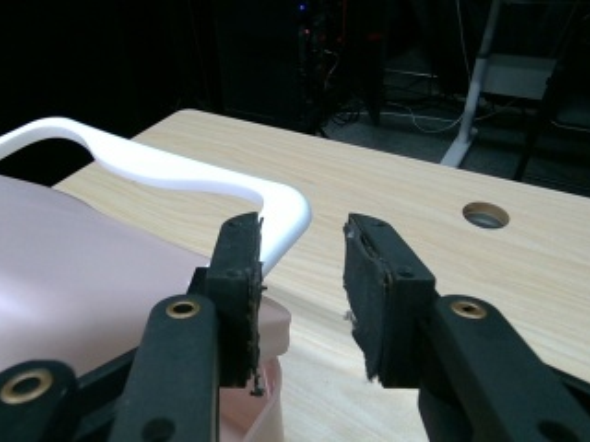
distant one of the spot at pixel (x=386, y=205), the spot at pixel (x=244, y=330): the spot at pixel (x=386, y=205)
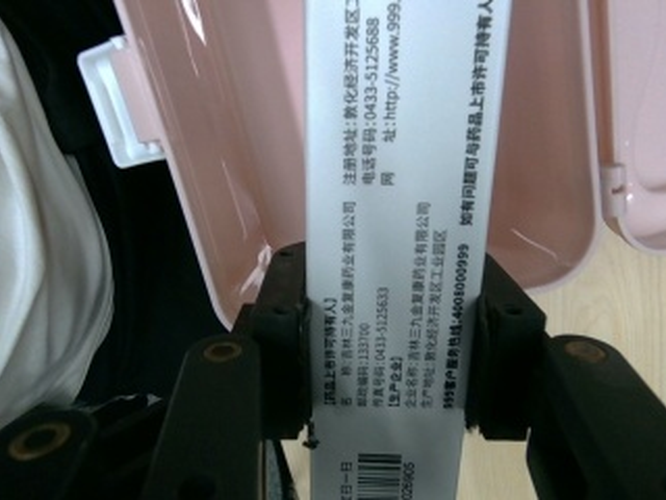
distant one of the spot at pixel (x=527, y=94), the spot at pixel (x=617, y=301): the spot at pixel (x=617, y=301)
